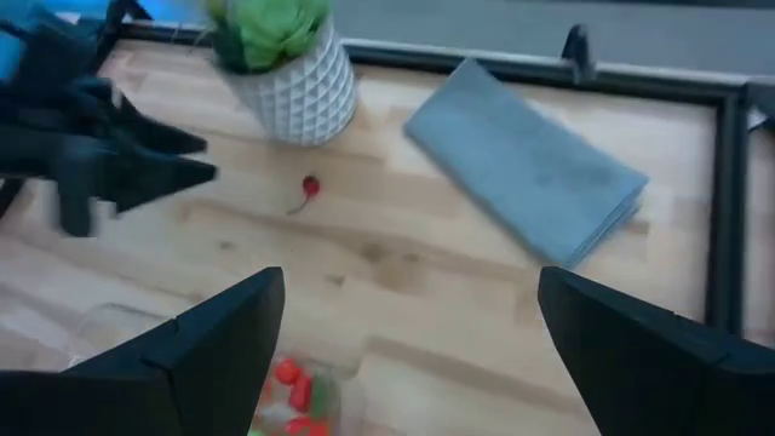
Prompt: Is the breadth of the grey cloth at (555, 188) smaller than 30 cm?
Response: yep

